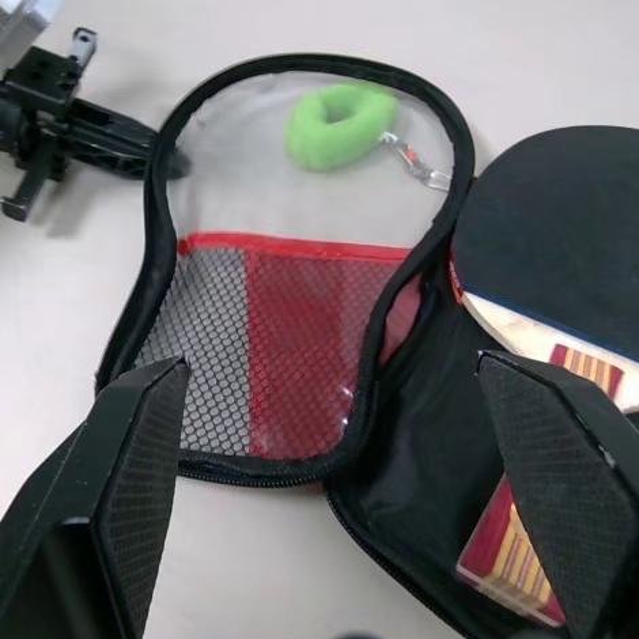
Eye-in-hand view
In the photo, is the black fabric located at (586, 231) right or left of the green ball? right
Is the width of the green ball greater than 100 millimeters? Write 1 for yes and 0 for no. 0
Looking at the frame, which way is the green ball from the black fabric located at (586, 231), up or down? up
